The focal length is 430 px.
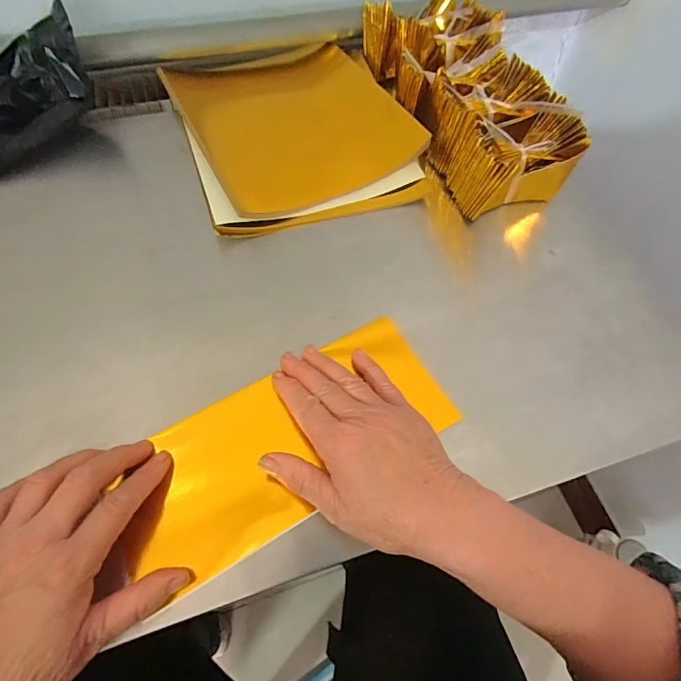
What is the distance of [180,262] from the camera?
1.290 ft

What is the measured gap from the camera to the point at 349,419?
0.936ft

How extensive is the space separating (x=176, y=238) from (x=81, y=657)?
1.073ft

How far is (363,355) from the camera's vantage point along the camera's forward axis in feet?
1.124

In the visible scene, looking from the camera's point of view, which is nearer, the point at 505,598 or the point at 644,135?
the point at 505,598

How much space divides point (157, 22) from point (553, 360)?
1.870 feet

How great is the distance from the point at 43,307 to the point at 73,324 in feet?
0.091

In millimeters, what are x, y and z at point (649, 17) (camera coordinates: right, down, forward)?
(426, -446, 588)

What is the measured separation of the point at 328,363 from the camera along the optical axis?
33.0cm

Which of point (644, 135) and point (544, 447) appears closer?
point (544, 447)

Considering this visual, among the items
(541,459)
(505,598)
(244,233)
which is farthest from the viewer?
(244,233)

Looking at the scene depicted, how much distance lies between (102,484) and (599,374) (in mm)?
380

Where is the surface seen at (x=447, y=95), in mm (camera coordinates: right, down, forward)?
(100, -228, 397)

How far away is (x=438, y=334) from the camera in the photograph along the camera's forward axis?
37.7 cm

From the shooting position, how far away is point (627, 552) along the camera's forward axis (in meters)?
0.747

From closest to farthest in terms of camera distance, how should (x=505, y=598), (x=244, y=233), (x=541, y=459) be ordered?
1. (x=505, y=598)
2. (x=541, y=459)
3. (x=244, y=233)

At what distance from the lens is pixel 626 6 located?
605 mm

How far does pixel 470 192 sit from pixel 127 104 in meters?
0.409

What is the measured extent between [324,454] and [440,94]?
0.349 m

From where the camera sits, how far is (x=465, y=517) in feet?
0.820

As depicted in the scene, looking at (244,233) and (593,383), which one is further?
(244,233)

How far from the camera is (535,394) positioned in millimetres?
349

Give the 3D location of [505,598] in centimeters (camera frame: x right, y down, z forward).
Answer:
(9.2, 14.4, 23.8)
